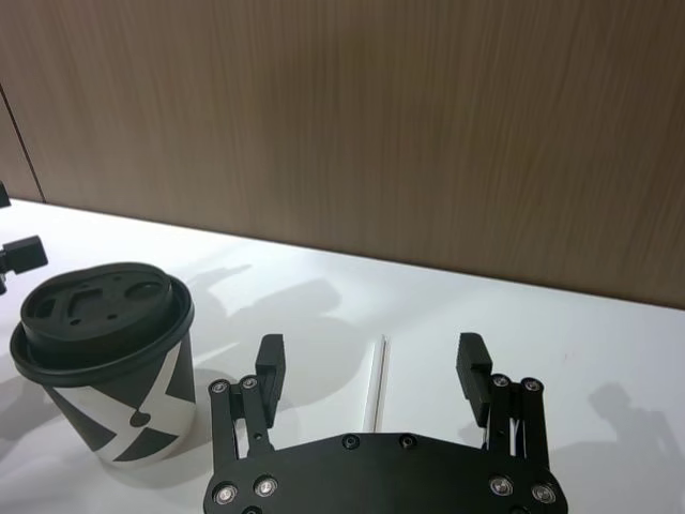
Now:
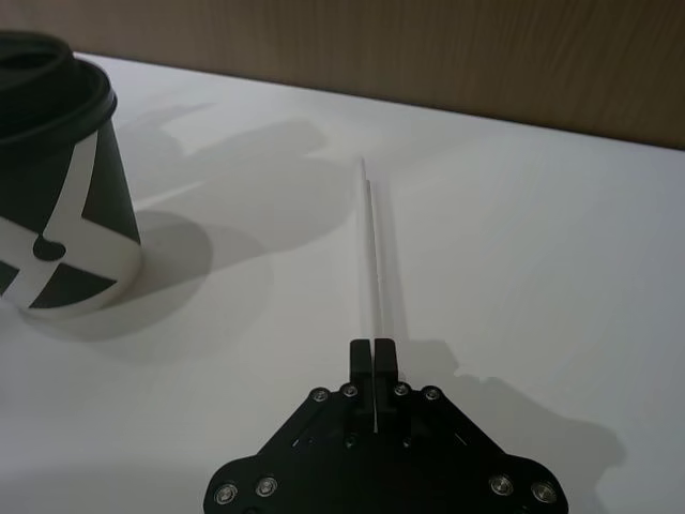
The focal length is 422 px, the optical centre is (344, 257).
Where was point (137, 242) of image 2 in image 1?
[194, 403]
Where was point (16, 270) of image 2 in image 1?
[114, 434]
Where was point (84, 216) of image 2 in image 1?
[166, 393]
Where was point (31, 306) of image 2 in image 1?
[115, 460]
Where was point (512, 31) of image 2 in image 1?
[484, 215]
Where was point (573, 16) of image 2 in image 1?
[528, 207]
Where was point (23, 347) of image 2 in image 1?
[104, 494]
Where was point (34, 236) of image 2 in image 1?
[133, 410]
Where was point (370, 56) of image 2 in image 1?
[375, 228]
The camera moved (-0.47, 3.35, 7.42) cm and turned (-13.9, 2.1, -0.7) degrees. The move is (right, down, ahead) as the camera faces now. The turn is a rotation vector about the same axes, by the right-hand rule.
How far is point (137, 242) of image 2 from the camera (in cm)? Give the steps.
Match in image 1: (194, 403)
Lens distortion: small
With the camera's turn undone = (194, 403) rotated by (13.9, -2.1, 0.7) degrees = (183, 295)
Disparity in y = 295 - 242 = 53 px
Pixels from centre = 295 - 257 = 38 px
Depth = (focal length * move down - pixels from centre * move ahead) / disparity = (422 * 3.35 - 38 * 7.42) / 53 = (1413.7 - 281.96) / 53 = 1131.74 / 53 = 21.4 cm
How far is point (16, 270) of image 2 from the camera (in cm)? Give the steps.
Match in image 1: (114, 434)
Lens distortion: small
With the camera's turn undone = (114, 434) rotated by (13.9, -2.1, 0.7) degrees = (108, 322)
Disparity in x = 108 - 16 = 92 px
Pixels from centre = 108 - 344 = -236 px
Depth = (focal length * move right - pixels from centre * move ahead) / disparity = (422 * (-0.47) - (-236) * 7.42) / 92 = (-198.34 - (-1751.12)) / 92 = 1552.78 / 92 = 16.9 cm
